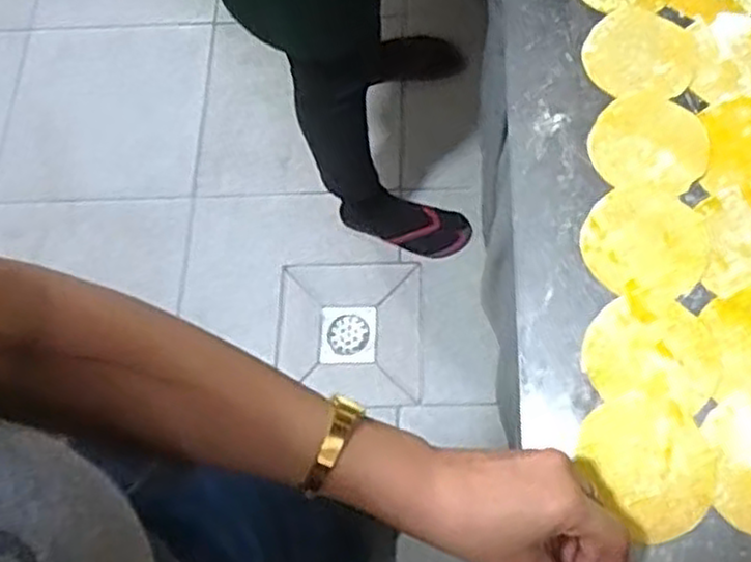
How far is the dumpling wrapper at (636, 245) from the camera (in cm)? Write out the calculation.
Edge pixels: (579, 244), (709, 244)
Actual span ≈ 9.1 cm
Span in the image = 709 - 579 = 130 px
Focal length ≈ 770 px
Distance from the camera = focal length · actual span / span in the image = 770 · 9.1 / 130 = 53.9 cm
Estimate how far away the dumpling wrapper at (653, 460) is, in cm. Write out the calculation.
Edge pixels: (603, 401), (697, 525)
Actual span ≈ 9.6 cm
Span in the image = √((697 - 603)² + (525 - 401)²) = 156 px
Distance from the camera = focal length · actual span / span in the image = 770 · 9.6 / 156 = 47.4 cm
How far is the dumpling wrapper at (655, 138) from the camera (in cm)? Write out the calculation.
Edge pixels: (587, 143), (709, 143)
Actual span ≈ 8.9 cm
Span in the image = 709 - 587 = 122 px
Distance from the camera = focal length · actual span / span in the image = 770 · 8.9 / 122 = 56.2 cm
